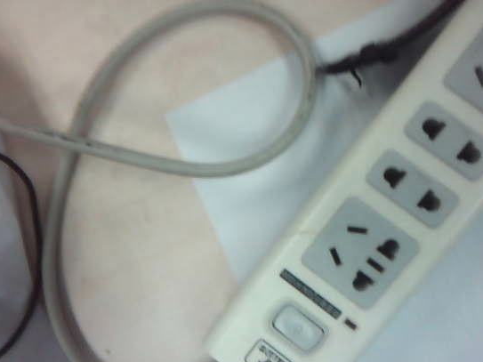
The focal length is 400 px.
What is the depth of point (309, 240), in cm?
16.3
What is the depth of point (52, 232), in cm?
21.3
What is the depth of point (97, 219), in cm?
21.4
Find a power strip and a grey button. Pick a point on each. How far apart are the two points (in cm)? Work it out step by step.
Power strip: pixel (454, 132), depth ≈ 15.5 cm
Grey button: pixel (292, 324), depth ≈ 16.6 cm
Difference in the image plane ≈ 9.7 cm
Depth difference = 16.6 - 15.5 = 1.1 cm
Distance = √(difference in the image plane² + depth difference²) = √(9.7² + 1.1²) = 9.8 cm
